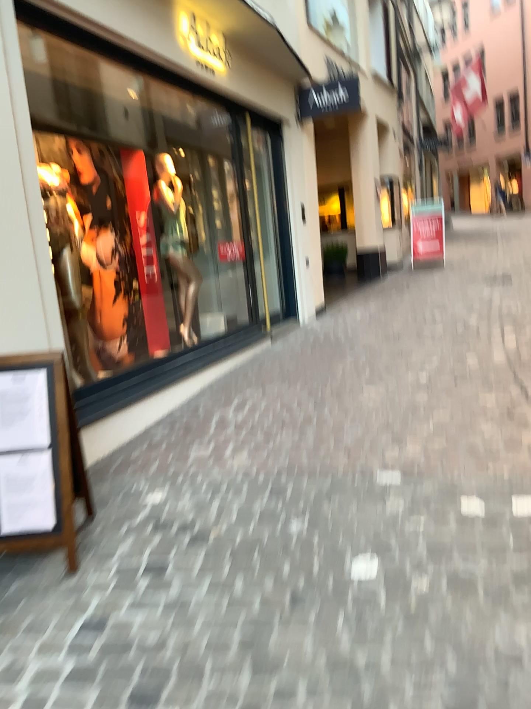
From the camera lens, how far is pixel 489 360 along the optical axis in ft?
16.0

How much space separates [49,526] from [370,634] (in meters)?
1.25

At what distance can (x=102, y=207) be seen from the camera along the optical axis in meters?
4.84

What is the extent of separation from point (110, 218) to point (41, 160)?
40.5 inches

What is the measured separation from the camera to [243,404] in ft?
14.0

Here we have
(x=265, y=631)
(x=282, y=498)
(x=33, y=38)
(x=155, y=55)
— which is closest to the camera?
(x=265, y=631)

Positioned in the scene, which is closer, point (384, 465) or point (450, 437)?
point (384, 465)

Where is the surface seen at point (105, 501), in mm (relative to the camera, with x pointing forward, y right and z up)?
(2873, -774, -751)

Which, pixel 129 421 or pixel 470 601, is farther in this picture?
pixel 129 421

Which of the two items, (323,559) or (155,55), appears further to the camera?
(155,55)

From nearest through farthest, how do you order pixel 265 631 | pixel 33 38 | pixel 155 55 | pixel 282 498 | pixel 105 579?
pixel 265 631, pixel 105 579, pixel 282 498, pixel 33 38, pixel 155 55

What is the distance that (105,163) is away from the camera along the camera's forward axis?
4.94 meters

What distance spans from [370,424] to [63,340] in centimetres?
215

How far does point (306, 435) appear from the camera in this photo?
11.8 feet

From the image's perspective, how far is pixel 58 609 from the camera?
6.76 ft

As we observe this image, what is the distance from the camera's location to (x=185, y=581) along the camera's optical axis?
7.08ft

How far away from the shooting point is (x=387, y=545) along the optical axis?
2322 mm

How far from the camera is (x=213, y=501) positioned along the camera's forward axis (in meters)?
2.80

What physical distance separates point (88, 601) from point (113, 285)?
10.5ft

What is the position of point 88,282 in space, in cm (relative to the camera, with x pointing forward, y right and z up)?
(456, -136, 50)

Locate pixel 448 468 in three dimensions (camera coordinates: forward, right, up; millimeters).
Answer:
(3002, 934, -616)

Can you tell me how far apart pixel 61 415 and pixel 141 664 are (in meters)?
0.96

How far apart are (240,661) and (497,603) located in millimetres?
870
